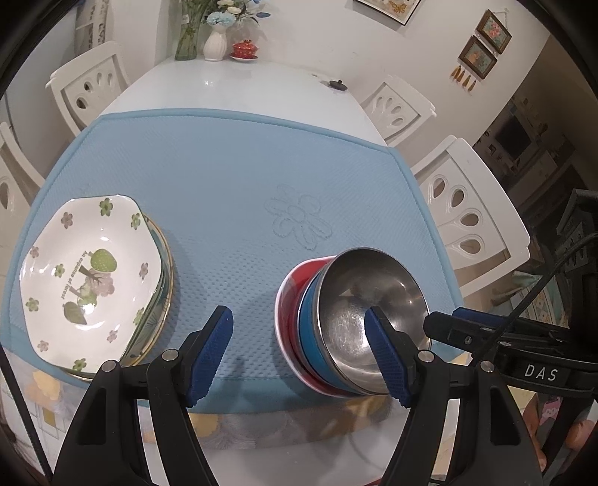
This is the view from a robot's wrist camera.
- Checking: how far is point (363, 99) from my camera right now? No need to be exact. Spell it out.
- Thirty-two inches
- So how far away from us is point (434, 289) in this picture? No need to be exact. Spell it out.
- Twelve inches
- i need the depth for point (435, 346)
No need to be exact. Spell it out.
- Ten inches
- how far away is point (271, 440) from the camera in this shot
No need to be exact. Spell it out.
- Seven inches
